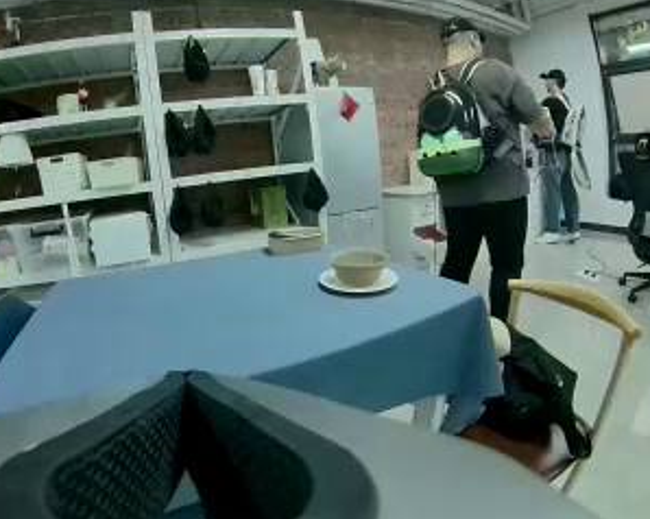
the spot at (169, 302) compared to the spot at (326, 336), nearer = spot at (326, 336)
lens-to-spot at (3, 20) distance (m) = 1.17
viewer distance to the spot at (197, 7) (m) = 1.89
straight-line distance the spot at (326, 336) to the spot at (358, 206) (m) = 1.92
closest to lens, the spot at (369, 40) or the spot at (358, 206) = spot at (358, 206)
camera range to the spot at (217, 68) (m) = 2.15
